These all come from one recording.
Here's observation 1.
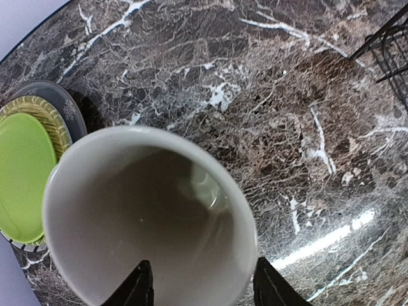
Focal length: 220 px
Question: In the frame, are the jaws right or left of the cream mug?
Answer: right

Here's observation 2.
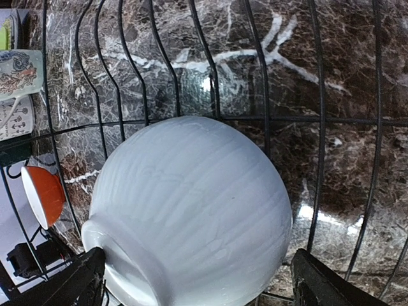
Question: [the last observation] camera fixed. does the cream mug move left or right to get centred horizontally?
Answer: right

